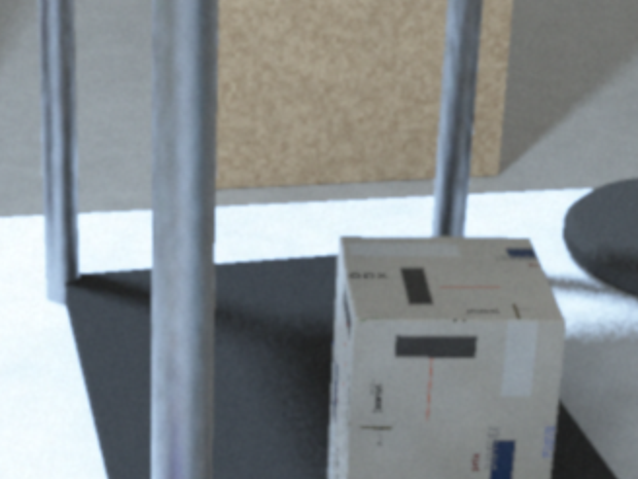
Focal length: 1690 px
<question>distance from camera to the box at x=442, y=407 (centimetres)? Roughly is fine.</question>
<answer>Approximately 63 centimetres.</answer>
<question>distance from camera to the point at x=461, y=398 (centimetres)? Roughly is fine.</question>
<answer>Approximately 62 centimetres.</answer>
<question>distance from camera to the point at x=127, y=468 (centimetres)? Roughly is fine.</question>
<answer>Approximately 72 centimetres.</answer>
<question>distance from camera to the point at x=179, y=476 (centimetres)? Roughly is fine.</question>
<answer>Approximately 51 centimetres.</answer>
